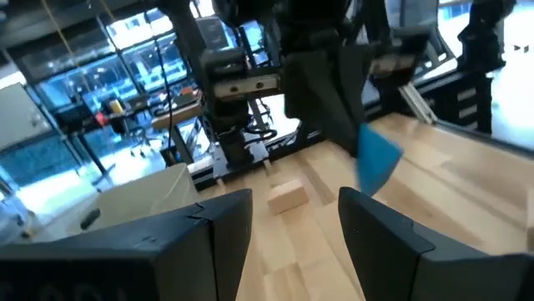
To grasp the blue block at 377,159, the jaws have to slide right.
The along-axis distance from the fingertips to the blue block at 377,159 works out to 5.1 centimeters.
